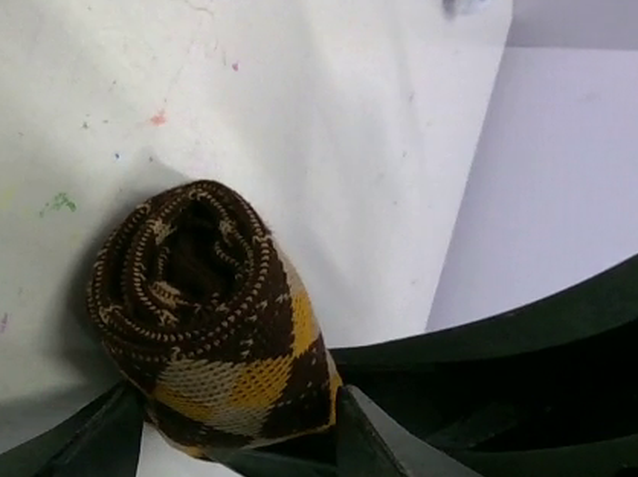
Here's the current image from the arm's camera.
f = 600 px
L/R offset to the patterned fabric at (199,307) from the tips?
Left by 7 mm.
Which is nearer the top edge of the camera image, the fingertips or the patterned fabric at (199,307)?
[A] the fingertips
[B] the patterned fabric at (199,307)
[B]
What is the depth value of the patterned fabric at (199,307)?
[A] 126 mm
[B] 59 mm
[A]
